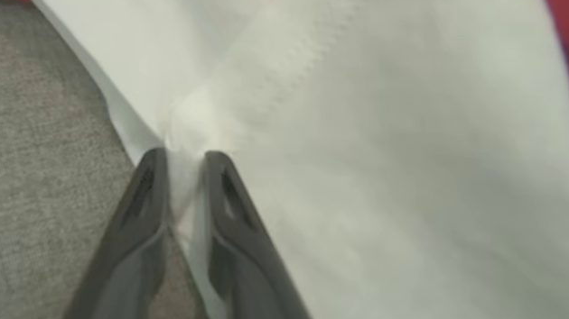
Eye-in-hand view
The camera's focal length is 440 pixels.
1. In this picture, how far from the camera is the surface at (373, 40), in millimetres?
Depth: 95 millimetres.
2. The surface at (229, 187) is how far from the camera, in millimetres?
It's roughly 86 millimetres from the lens.
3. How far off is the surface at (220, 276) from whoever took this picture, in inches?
Depth: 3.0 inches.
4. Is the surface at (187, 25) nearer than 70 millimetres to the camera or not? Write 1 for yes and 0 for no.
0
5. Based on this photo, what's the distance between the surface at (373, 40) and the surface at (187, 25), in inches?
Approximately 1.6 inches.
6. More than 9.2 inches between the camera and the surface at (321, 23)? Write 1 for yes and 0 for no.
0
